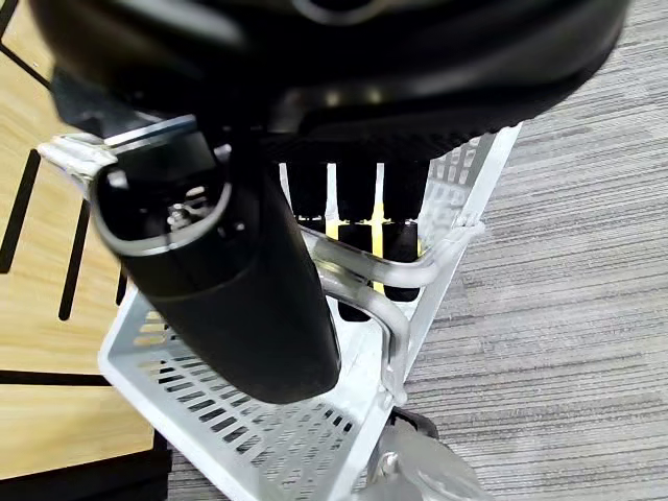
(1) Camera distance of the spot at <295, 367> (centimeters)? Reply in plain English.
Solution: From where the picture was taken, the spot at <295, 367> is about 9.3 centimetres away.
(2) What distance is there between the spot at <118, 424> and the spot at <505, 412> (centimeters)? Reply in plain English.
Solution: The vector from the spot at <118, 424> to the spot at <505, 412> has a length of 64.2 centimetres.
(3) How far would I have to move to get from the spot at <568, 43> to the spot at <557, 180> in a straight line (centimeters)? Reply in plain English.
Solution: The distance separating the spot at <568, 43> and the spot at <557, 180> is roughly 75.8 centimetres.
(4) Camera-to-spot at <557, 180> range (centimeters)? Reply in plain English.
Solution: Along the camera's viewing axis, the spot at <557, 180> is 65.5 centimetres out.
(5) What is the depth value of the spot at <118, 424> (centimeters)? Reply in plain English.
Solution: The distance between the lens and the spot at <118, 424> is 52.2 centimetres.
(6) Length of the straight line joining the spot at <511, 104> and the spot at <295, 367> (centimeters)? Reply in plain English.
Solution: The Euclidean distance from the spot at <511, 104> to the spot at <295, 367> measures 8.2 centimetres.
